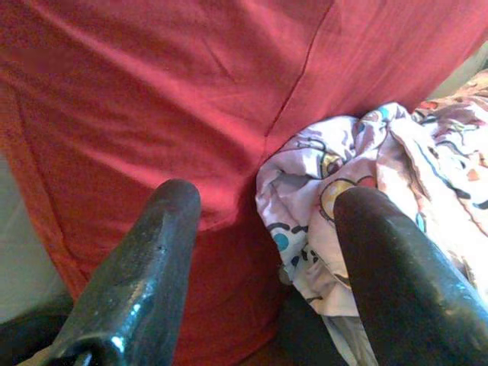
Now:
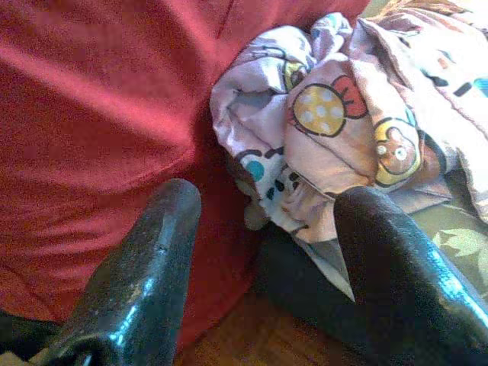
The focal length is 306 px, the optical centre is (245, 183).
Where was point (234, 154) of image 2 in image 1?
[267, 224]
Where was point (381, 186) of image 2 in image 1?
hidden
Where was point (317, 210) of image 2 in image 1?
[329, 287]
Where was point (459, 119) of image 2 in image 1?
[474, 233]
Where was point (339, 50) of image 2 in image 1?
[378, 147]
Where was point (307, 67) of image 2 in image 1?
[345, 159]
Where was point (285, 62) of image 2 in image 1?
[324, 153]
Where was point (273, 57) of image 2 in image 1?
[314, 149]
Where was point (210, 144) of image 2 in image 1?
[251, 212]
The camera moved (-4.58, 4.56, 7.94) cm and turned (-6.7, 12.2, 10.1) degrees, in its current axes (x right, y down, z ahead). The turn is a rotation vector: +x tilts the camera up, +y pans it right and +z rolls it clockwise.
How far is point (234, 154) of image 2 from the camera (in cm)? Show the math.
Match in image 1: (267, 224)
Lens distortion: small
Without the rotation = (267, 224) rotated by (6.7, -12.2, -10.1) degrees = (206, 189)
Disparity in y = 189 - 154 = 35 px
Pixels from centre = 189 - 183 = 6 px
Depth = (focal length * move down - pixels from centre * move ahead) / disparity = (306 * 4.56 - 6 * 7.94) / 35 = (1395.36 - 47.64) / 35 = 1347.72 / 35 = 38.5 cm
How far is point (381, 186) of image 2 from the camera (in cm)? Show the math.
Match in image 1: hidden, so can't triangulate
Depth ~ 30.7 cm
